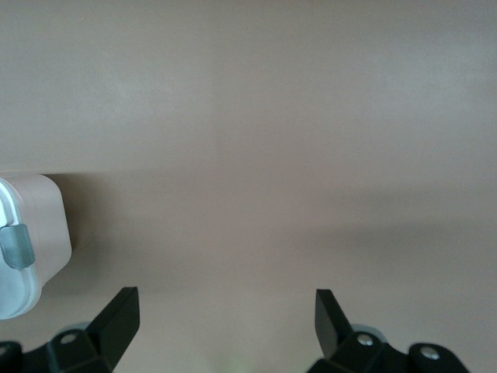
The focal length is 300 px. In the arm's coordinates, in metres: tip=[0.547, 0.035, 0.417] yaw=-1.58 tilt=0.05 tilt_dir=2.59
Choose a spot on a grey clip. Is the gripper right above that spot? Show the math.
Grey clip: pixel (15, 248)
Spot straight below the gripper: (248, 183)
Offset right in the image ≈ -0.336 m
Offset up in the image ≈ -0.067 m
Image right, in the arm's axes = (cos(yaw), sin(yaw)) = (cos(-1.58), sin(-1.58)) = (-0.009, -1.000)
Image up, in the arm's axes = (-sin(yaw), cos(yaw)) = (1.000, -0.009)
Move = offset right × image right + offset up × image up = -0.336 × (-0.009, -1.000) + (-0.067) × (1.000, -0.009) = (-0.064, 0.337) m
Target = tip + move = (0.547, 0.035) + (-0.064, 0.337) = (0.483, 0.372) m
Length of the move = √((-0.064)² + 0.337²) = 0.343 m
Lined up (within 0.02 m)? 0.343 ≥ 0.02, so no
